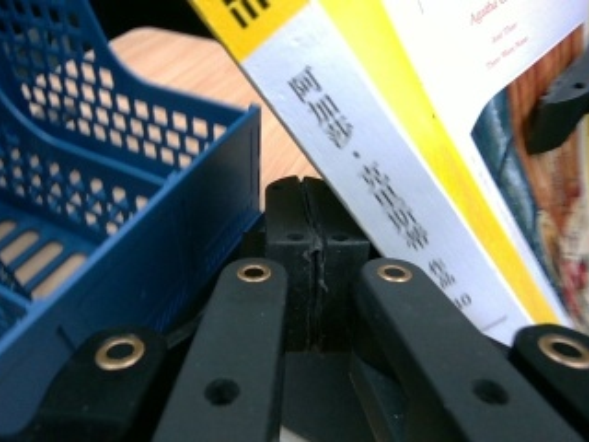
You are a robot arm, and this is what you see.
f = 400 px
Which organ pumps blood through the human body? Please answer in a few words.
The heart

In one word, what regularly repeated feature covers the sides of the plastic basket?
Holes

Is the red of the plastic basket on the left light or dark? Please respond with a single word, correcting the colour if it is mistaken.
Blue

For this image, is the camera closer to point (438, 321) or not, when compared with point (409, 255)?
yes

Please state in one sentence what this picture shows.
A black gripper is positioned between a blue plastic basket and a white and yellow book with Chinese characters on its spine, above a light wooden surface.

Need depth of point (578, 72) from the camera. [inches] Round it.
Close to 5 inches.

